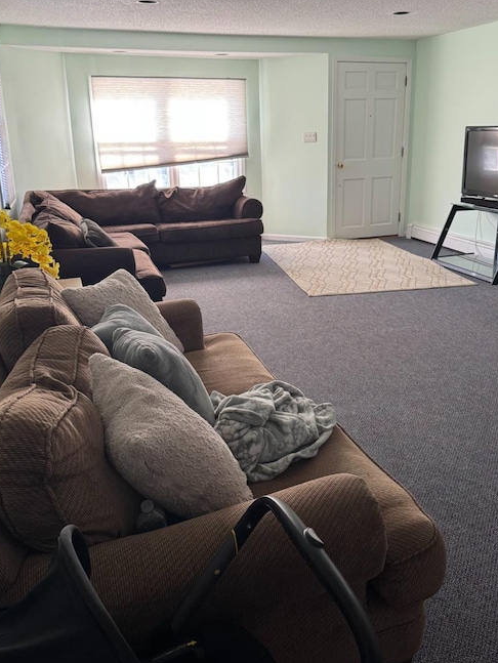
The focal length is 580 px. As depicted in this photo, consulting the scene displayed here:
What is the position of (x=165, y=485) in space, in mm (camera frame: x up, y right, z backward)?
(-330, -179, -1293)

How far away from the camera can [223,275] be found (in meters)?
5.77

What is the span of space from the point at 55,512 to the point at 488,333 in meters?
3.45

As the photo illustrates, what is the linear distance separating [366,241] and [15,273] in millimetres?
5452

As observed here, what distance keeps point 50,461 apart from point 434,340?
3152 millimetres

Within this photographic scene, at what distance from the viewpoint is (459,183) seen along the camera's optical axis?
20.4 feet

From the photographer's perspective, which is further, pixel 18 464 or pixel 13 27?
pixel 13 27

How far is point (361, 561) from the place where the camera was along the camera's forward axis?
127 centimetres

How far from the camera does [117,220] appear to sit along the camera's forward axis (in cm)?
622

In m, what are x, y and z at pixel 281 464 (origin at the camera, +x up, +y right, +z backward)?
(-0.38, 0.09, -1.68)

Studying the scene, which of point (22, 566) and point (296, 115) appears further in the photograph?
point (296, 115)

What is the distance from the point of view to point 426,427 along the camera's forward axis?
276cm

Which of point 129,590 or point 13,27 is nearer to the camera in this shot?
point 129,590

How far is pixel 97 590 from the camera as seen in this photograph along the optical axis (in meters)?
1.13

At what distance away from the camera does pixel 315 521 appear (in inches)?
48.4

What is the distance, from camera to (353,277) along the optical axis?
5448mm

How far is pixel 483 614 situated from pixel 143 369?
48.2 inches

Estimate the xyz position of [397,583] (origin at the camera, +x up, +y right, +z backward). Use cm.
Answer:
(-58, 34, -136)

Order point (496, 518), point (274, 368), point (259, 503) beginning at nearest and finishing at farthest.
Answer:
point (259, 503)
point (496, 518)
point (274, 368)

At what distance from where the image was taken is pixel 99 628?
0.79 metres

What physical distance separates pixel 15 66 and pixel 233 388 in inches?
214

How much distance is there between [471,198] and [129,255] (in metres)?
3.52

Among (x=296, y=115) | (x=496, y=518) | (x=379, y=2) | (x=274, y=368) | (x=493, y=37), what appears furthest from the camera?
(x=296, y=115)
